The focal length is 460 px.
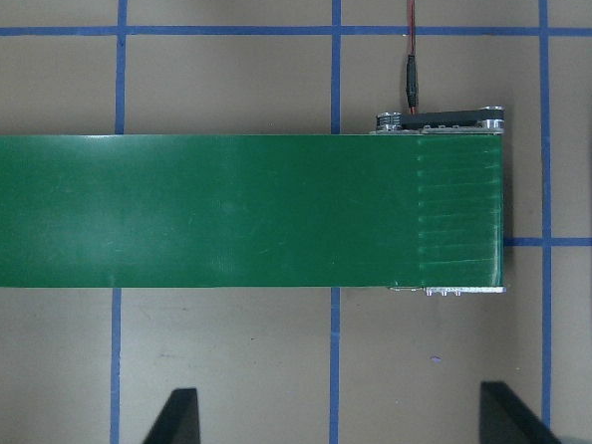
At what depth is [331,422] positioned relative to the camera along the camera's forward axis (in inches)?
20.09

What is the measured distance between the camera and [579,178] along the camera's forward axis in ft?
1.685

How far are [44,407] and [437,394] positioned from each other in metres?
0.436

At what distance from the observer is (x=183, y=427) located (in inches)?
5.04

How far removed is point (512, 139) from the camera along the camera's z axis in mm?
514

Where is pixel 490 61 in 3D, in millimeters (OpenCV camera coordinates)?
(219, -181, 516)

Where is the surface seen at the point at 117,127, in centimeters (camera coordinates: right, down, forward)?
(-20.0, -10.5, 51.8)

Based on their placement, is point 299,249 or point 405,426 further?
point 405,426

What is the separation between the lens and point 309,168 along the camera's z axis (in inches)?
17.65

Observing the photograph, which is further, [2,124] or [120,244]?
[2,124]

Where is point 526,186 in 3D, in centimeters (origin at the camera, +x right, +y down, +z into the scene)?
(25.9, -4.0, 51.3)

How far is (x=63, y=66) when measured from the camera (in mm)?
519

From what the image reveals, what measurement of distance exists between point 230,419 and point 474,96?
0.453 metres

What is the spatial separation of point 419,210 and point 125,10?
1.286 ft

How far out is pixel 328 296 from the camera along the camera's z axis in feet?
1.681

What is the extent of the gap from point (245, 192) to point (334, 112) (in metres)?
0.148

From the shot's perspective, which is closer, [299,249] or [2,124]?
[299,249]

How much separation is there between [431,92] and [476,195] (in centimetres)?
14.1

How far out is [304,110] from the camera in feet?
1.694

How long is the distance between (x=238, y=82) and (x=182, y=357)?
1.030ft

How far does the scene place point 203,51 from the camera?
51.8cm
